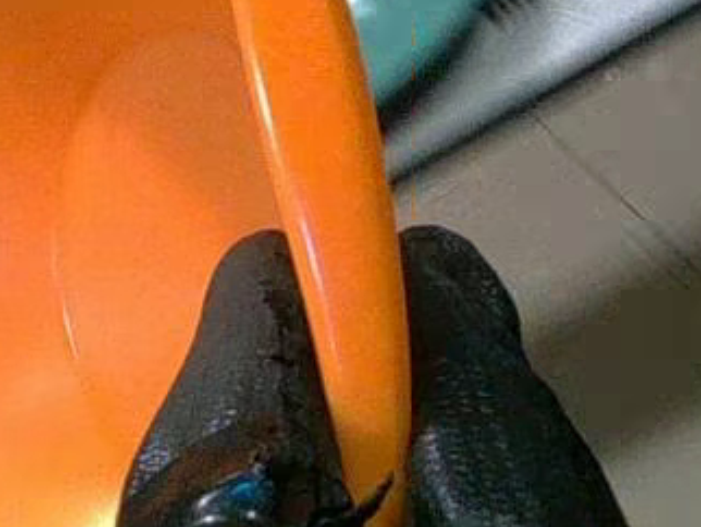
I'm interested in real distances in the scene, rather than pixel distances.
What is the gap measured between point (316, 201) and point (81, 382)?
0.130 meters

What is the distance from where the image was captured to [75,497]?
17.6 cm

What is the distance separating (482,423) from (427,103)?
1.170 feet

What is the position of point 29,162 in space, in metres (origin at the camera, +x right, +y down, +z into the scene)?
(-0.064, -0.020, 0.170)

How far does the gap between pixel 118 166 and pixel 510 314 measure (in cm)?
10.4

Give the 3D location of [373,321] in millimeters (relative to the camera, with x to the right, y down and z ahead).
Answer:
(2, 4, 64)

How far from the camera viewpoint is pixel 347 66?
0.064 metres

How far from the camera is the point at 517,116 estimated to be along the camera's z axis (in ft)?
1.259

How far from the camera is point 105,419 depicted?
17.8 cm

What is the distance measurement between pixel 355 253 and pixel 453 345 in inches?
0.42

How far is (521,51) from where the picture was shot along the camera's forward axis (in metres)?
0.401

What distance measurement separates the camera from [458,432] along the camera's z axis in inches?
2.46

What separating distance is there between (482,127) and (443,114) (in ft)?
0.069

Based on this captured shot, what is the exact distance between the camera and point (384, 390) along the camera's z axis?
0.210ft

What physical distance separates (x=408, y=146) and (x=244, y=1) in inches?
12.95

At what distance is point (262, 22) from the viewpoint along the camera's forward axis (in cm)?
6.3

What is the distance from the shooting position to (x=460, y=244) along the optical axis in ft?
0.265

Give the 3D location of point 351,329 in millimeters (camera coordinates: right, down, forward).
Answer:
(0, 5, 64)
